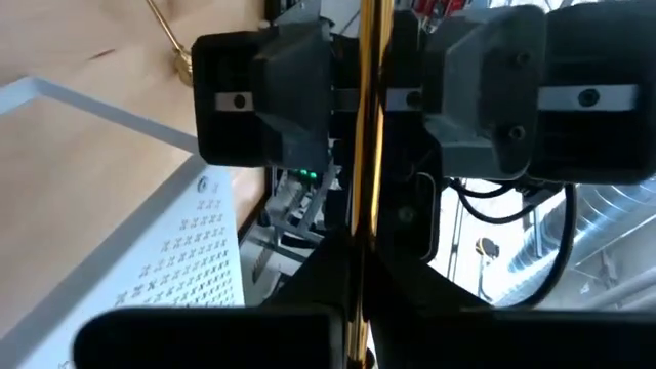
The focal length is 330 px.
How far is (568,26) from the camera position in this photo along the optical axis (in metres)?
0.129

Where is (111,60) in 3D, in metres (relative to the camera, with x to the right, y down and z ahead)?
(-0.184, -0.106, 0.282)

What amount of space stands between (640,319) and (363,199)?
0.065 m

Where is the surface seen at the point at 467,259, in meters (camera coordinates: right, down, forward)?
(1.503, 0.798, 3.490)

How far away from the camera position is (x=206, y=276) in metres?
0.244

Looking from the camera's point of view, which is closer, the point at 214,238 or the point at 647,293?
the point at 214,238

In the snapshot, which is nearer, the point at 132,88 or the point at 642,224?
the point at 132,88

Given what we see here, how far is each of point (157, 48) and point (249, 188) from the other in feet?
1.344

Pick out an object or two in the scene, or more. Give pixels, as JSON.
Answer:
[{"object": "candle stick holder", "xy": [361, 154]}]

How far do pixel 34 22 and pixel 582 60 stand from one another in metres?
0.311

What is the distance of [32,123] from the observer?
0.784ft

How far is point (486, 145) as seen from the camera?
130 mm

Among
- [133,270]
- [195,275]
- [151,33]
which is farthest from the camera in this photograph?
[151,33]

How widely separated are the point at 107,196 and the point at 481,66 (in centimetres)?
35.5

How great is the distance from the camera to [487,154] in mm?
133

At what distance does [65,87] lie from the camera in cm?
24.0

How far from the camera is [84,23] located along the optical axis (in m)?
0.249

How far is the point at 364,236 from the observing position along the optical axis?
0.095 m
